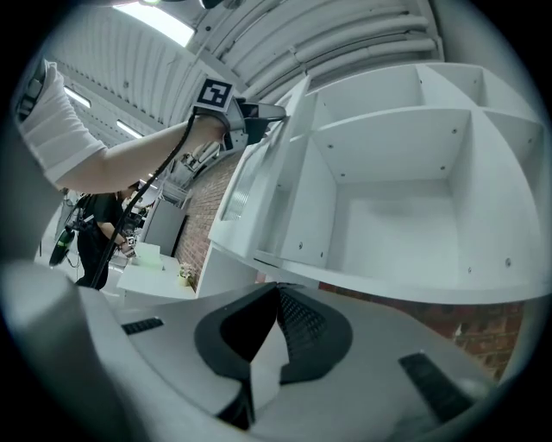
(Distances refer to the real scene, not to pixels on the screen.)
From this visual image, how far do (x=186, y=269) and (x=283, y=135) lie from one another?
1.280 metres

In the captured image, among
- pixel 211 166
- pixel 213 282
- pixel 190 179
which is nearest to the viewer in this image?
pixel 213 282

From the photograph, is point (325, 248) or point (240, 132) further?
point (325, 248)

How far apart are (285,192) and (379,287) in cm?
53.5

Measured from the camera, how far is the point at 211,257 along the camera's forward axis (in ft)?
1.252

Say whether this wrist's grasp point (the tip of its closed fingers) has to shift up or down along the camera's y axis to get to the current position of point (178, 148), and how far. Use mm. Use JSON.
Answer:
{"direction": "up", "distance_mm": 190}

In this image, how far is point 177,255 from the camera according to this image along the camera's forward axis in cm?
174.5

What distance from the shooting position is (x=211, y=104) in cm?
17.2

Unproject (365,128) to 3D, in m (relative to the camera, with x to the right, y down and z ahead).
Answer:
(0.198, -0.205, 0.223)

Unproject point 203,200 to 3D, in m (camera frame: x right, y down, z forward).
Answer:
(-1.077, -0.272, 1.744)

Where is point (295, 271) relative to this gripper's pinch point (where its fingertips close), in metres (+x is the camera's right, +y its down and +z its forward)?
(0.035, 0.026, 0.082)

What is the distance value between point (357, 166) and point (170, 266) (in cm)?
191.0

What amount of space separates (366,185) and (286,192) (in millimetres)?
335

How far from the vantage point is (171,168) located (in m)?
2.956

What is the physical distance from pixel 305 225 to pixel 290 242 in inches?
2.49

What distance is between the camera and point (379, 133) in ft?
0.719

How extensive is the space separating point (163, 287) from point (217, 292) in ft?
2.784

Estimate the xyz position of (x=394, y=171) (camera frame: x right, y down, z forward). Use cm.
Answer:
(34.9, -14.2, 29.4)

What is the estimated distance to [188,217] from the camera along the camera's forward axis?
2.004m

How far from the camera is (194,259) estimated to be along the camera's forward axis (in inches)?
47.84

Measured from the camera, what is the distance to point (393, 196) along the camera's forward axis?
31.8 centimetres

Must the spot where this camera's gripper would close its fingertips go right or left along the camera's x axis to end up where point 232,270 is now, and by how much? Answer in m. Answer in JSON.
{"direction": "left", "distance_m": 0.154}

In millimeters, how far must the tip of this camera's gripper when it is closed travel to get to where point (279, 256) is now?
110

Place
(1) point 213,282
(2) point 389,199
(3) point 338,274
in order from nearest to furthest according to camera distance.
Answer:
(3) point 338,274 → (2) point 389,199 → (1) point 213,282

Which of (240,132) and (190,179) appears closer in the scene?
(240,132)

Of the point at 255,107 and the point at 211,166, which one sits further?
the point at 211,166

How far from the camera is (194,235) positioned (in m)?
1.469
